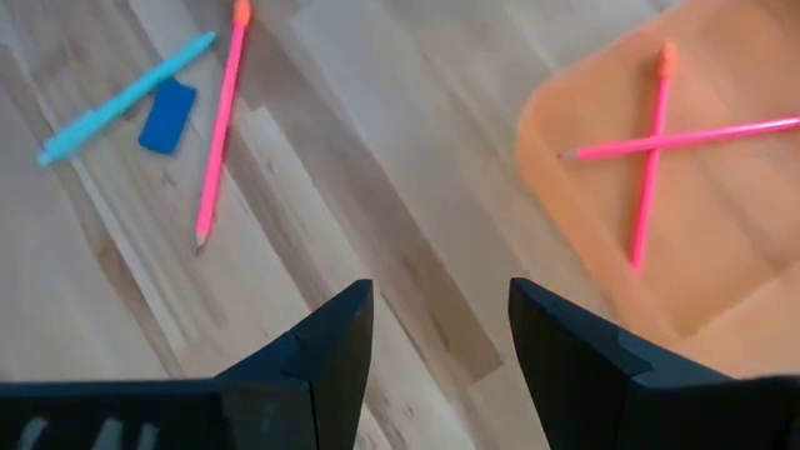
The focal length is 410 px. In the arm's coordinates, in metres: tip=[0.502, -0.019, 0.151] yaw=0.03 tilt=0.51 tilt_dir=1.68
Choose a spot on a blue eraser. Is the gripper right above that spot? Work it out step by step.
Blue eraser: pixel (166, 100)
Spot straight below the gripper: (436, 288)
Offset right in the picture ≈ -0.183 m
Offset up in the picture ≈ 0.128 m
Picture right, in the arm's axes = (cos(yaw), sin(yaw)) = (cos(0.03), sin(0.03)) = (1.000, 0.030)
Picture up, in the arm's axes = (-sin(yaw), cos(yaw)) = (-0.030, 1.000)
Move = offset right * picture right + offset up * picture up = -0.183 * (1.000, 0.030) + 0.128 * (-0.030, 1.000) = (-0.187, 0.123) m
New position = tip + move = (0.502, -0.019) + (-0.187, 0.123) = (0.315, 0.104) m
Length of the move = sqrt((-0.187)^2 + 0.123^2) = 0.224 m
Lined up (within 0.02 m)? 0.224 >= 0.02, so no
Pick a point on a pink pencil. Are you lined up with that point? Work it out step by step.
Pink pencil: pixel (221, 125)
Spot straight below the gripper: (436, 288)
Offset right in the picture ≈ -0.144 m
Offset up in the picture ≈ 0.109 m
Picture right, in the arm's axes = (cos(yaw), sin(yaw)) = (cos(0.03), sin(0.03)) = (1.000, 0.030)
Picture up, in the arm's axes = (-sin(yaw), cos(yaw)) = (-0.030, 1.000)
Move = offset right * picture right + offset up * picture up = -0.144 * (1.000, 0.030) + 0.109 * (-0.030, 1.000) = (-0.147, 0.105) m
New position = tip + move = (0.502, -0.019) + (-0.147, 0.105) = (0.355, 0.086) m
Length of the move = sqrt((-0.147)^2 + 0.105^2) = 0.181 m
Lined up (within 0.02 m)? 0.181 >= 0.02, so no
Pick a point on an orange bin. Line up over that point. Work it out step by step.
Orange bin: pixel (700, 251)
Spot straight below the gripper: (436, 288)
Offset right in the picture ≈ 0.175 m
Offset up in the picture ≈ 0.024 m
Picture right, in the arm's axes = (cos(yaw), sin(yaw)) = (cos(0.03), sin(0.03)) = (1.000, 0.030)
Picture up, in the arm's axes = (-sin(yaw), cos(yaw)) = (-0.030, 1.000)
Move = offset right * picture right + offset up * picture up = 0.175 * (1.000, 0.030) + 0.024 * (-0.030, 1.000) = (0.174, 0.029) m
New position = tip + move = (0.502, -0.019) + (0.174, 0.029) = (0.676, 0.010) m
Length of the move = sqrt(0.174^2 + 0.029^2) = 0.176 m
Lined up to begin with (within 0.02 m)? 0.176 >= 0.02, so no
